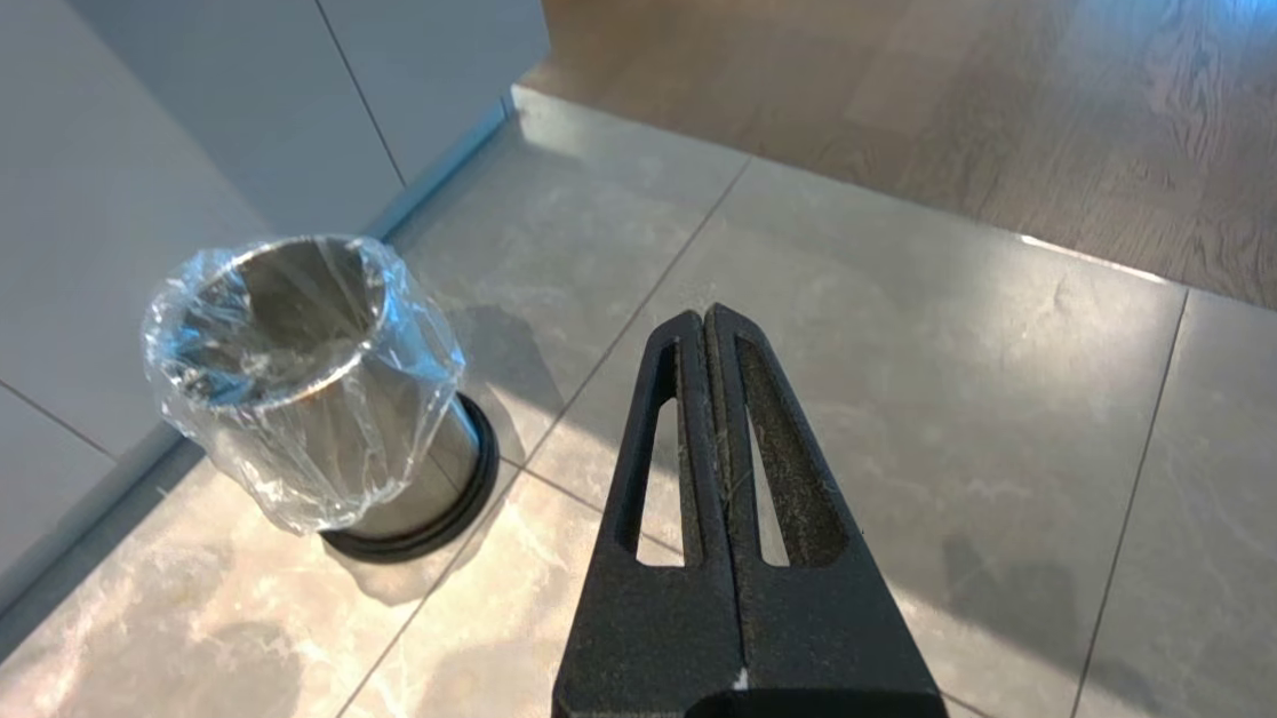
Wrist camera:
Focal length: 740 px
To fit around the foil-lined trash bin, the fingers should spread 9 inches.
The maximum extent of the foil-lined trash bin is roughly 15 inches.
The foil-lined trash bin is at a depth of 23 inches.
